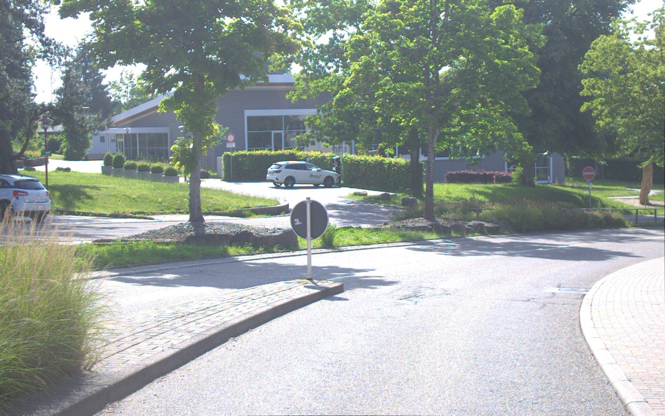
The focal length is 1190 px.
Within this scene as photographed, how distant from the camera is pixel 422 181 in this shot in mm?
62868

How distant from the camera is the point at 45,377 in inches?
290

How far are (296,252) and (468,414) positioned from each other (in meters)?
20.8

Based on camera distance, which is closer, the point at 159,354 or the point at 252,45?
the point at 159,354

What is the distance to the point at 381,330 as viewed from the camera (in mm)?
13059

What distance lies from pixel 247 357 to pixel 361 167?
63392 millimetres

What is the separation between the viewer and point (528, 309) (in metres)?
16.0

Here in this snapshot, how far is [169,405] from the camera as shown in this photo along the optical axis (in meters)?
8.20

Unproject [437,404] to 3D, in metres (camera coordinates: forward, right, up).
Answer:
(8.48, 0.77, -1.42)

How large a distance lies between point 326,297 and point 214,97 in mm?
13579

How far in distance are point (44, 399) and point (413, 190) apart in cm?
6087

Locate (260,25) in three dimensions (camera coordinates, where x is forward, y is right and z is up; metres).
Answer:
(29.36, -1.72, 4.38)

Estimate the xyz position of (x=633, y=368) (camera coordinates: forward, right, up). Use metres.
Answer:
(10.28, 2.63, -1.42)

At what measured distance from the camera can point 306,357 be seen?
1075 cm

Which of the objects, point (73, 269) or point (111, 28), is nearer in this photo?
point (73, 269)

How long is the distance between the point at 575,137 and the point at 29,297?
222ft

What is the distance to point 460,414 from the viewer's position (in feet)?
26.2

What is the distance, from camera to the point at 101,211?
4657cm

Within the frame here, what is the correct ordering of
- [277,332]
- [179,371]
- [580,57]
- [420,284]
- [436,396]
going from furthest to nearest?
[580,57] → [420,284] → [277,332] → [179,371] → [436,396]

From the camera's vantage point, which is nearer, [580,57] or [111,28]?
[111,28]

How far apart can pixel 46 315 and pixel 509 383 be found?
3802 millimetres

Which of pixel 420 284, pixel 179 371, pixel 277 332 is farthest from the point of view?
pixel 420 284

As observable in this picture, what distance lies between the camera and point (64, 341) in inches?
307
